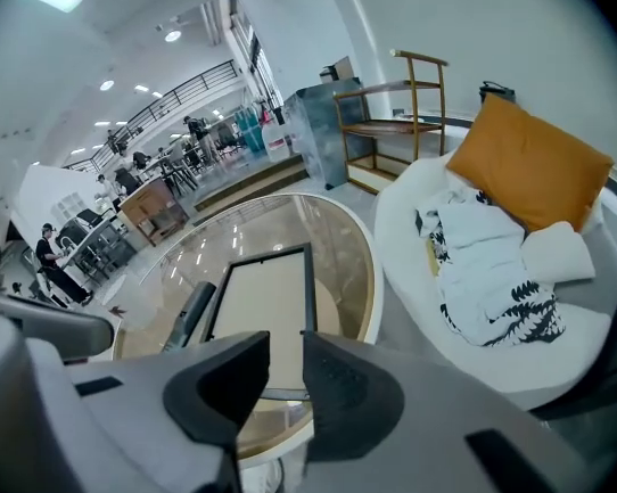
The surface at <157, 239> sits 193.0 centimeters from the camera.
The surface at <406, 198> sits 60.7 centimeters from the camera.
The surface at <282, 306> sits 20.2 centimeters from the camera.
